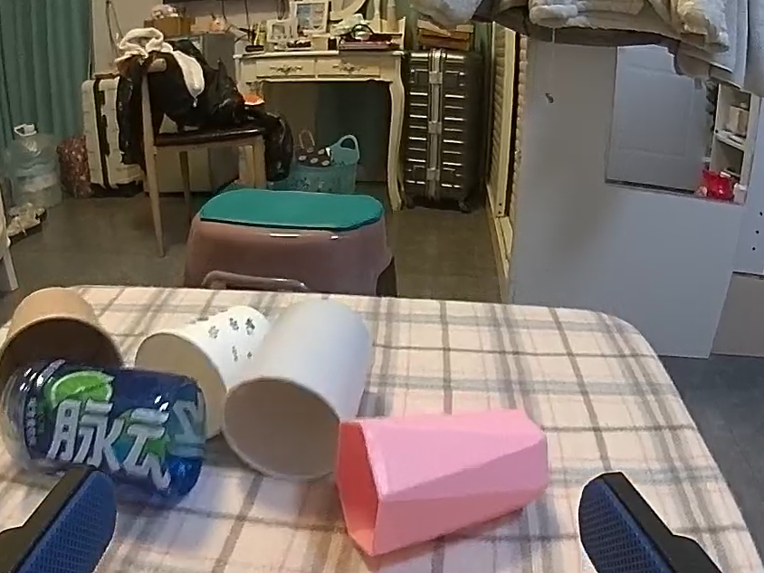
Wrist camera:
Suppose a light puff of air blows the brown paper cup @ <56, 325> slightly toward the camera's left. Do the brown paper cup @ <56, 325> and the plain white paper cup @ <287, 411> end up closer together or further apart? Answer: Further apart.
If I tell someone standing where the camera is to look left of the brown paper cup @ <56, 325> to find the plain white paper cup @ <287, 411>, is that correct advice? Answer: No.
